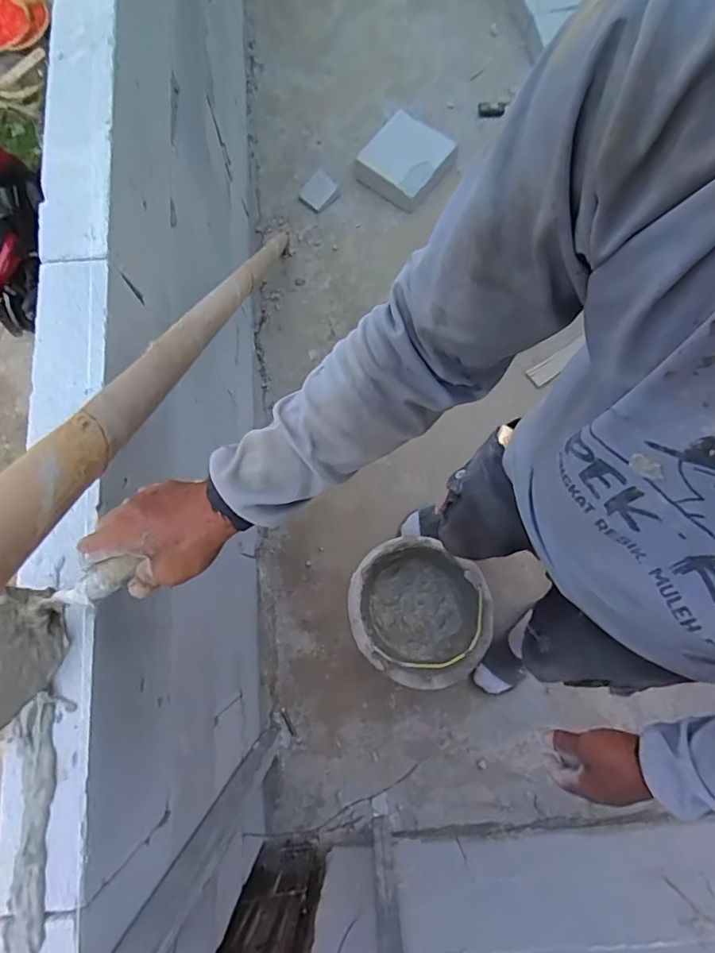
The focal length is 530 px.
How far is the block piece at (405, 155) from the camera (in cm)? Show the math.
Opposite edges: (427, 125), (380, 196)
Physical size ≈ 24.5 cm
Size in the image = √((427 − 380)² + (196 − 125)²) = 85 px
Distance from the camera = focal length × physical size ÷ size in the image = 530 × 24.5 ÷ 85 = 152.8 cm
